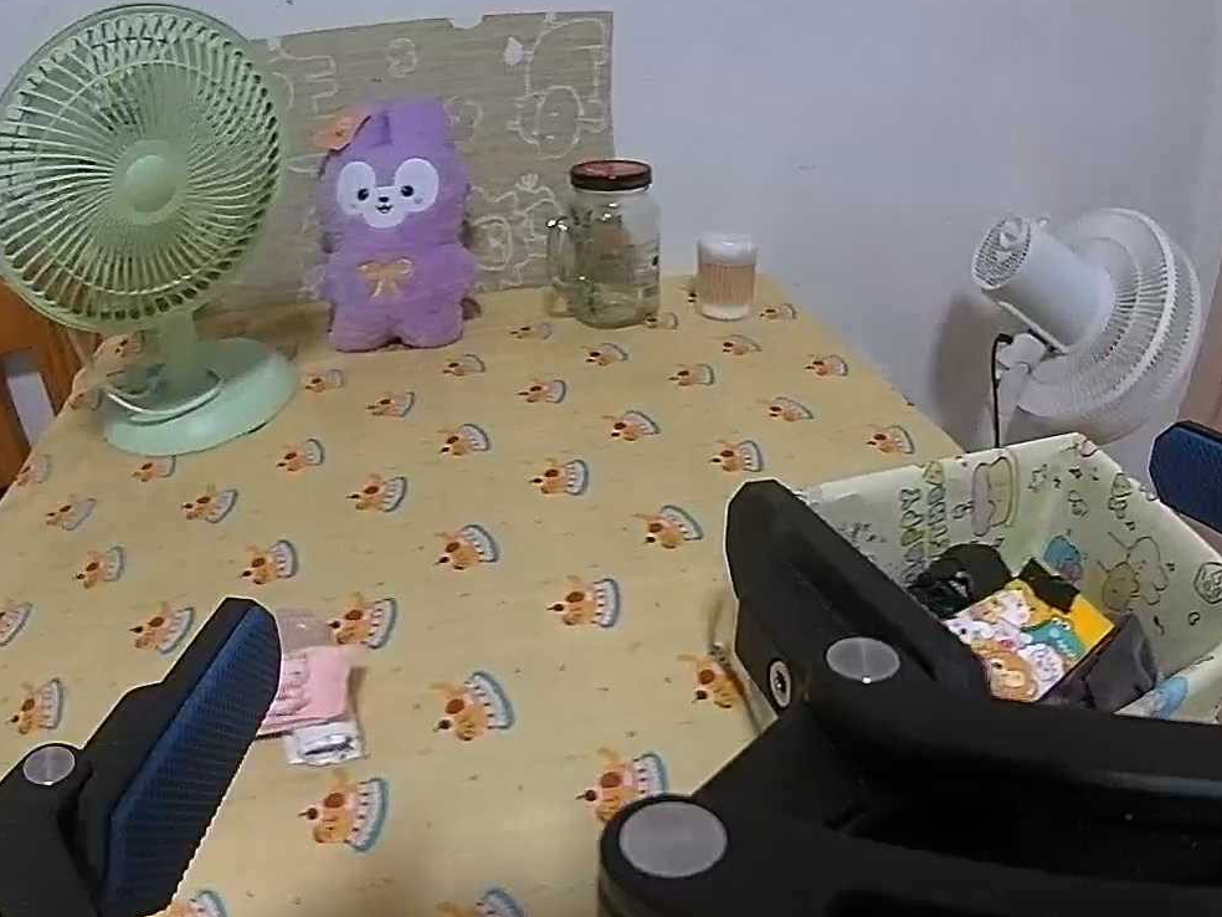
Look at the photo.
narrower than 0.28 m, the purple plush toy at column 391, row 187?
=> Yes
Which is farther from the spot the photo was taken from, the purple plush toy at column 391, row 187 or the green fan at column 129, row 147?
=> purple plush toy
